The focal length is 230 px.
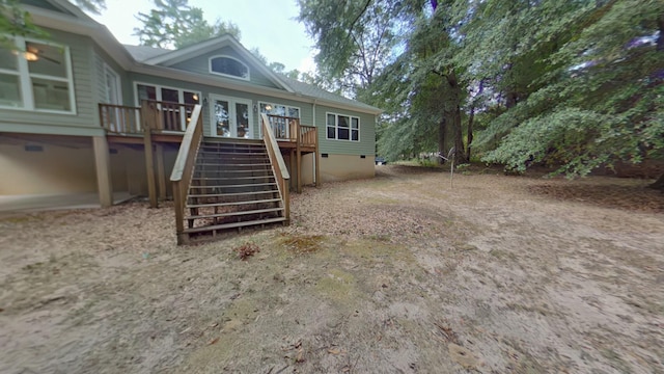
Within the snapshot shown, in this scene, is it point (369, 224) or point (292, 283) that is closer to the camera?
point (292, 283)

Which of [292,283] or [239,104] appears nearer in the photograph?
[292,283]

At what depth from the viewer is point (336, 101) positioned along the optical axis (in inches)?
451

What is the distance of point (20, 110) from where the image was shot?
511cm

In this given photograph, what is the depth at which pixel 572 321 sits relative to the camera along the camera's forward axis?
2133 millimetres

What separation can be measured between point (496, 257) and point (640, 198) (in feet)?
22.0

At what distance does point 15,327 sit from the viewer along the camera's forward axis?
77.0 inches

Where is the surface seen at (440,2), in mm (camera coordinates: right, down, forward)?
(5362, -9109, 11492)

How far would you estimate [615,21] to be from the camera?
17.3 feet

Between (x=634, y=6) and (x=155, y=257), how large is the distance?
10556 millimetres

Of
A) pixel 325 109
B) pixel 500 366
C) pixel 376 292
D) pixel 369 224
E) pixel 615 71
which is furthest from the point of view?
pixel 325 109

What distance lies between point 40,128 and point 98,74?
5.83 ft

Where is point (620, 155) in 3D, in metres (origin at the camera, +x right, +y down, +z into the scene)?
(6.86, -0.75, 5.52)

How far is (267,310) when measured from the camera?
2.26 meters

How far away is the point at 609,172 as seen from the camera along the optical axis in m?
10.7

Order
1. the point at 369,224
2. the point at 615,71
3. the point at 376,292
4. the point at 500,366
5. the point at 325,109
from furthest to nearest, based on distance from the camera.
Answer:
1. the point at 325,109
2. the point at 615,71
3. the point at 369,224
4. the point at 376,292
5. the point at 500,366

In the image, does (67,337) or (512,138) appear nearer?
(67,337)

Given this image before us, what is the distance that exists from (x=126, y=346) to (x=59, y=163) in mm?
11386

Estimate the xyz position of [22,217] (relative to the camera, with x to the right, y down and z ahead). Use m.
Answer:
(-6.49, 0.64, 4.87)

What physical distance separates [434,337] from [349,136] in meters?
11.1

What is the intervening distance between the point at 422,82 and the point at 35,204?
16536 millimetres

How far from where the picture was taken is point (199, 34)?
2388cm

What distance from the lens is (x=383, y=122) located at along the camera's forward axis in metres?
20.5
